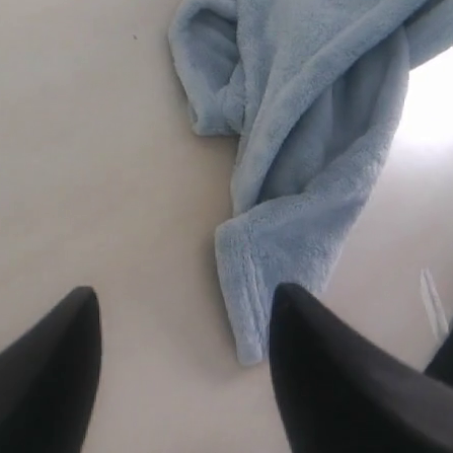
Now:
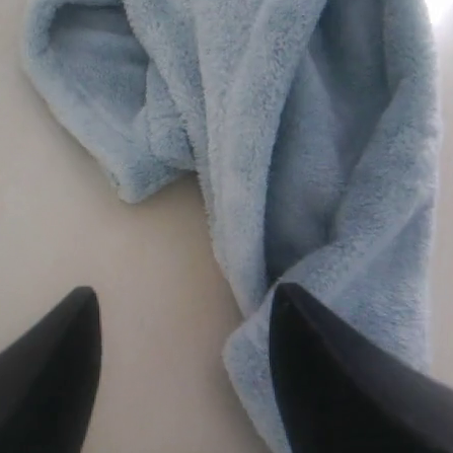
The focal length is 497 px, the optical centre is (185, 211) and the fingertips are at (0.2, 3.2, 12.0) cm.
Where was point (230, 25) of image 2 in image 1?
[294, 58]
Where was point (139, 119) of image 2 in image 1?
[221, 91]
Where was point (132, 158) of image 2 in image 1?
[210, 111]
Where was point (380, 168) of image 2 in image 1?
[342, 166]
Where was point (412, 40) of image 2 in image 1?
[390, 107]
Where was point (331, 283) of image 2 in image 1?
[290, 212]
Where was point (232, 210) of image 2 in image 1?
[254, 157]
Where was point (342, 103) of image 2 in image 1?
[338, 127]
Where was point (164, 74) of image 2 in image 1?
[246, 71]
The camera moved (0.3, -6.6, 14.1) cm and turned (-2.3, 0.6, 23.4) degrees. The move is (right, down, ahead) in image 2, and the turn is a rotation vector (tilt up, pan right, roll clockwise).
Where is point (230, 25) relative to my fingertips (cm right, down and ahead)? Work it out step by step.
Same point in image 1: (294, 58)
Lens distortion: small
Without the rotation = (294, 58) rotated by (2.3, -0.6, -23.4) degrees = (216, 6)
Shift in y = 6 - 25 = -19 px
Pixels from centre = 6 - 211 = -205 px
Depth = (focal length · move down - pixels from centre · move ahead) / shift = (497 · (-6.6) - (-205) · 14.1) / (-19) = (-3280.2 - (-2890.5)) / (-19) = -389.7 / (-19) = 20.5 cm
Right of the camera = (x - centre x) · depth / focal length = (230 - 185) · 20.5 / 497 = 1.9 cm
Down from the camera = (y - centre y) · depth / focal length = (25 - 211) · 20.5 / 497 = -7.7 cm
Offset = (right, down, depth) - fingertips = (1.9, -7.7, 20.5) - (0.2, 3.2, 12.0) = (1.7, -10.9, 8.5) cm
Would closing now pinch that exact spot? no
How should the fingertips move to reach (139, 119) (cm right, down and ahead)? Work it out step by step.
Same point in image 1: (221, 91)
Lens distortion: small
Without the rotation = (221, 91) rotated by (2.3, -0.6, -23.4) degrees = (161, 67)
Shift in y = 67 - 119 = -52 px
Pixels from centre = 67 - 211 = -144 px
Depth = (focal length · move down - pixels from centre · move ahead) / shift = (497 · (-6.6) - (-144) · 14.1) / (-52) = (-3280.2 - (-2030.4)) / (-52) = -1249.8 / (-52) = 24.0 cm
Right of the camera = (x - centre x) · depth / focal length = (139 - 185) · 24.0 / 497 = -2.2 cm
Down from the camera = (y - centre y) · depth / focal length = (119 - 211) · 24.0 / 497 = -4.4 cm
Offset = (right, down, depth) - fingertips = (-2.2, -4.4, 24.0) - (0.2, 3.2, 12.0) = (-2.4, -7.6, 12.0) cm
Would closing now pinch that exact spot? no
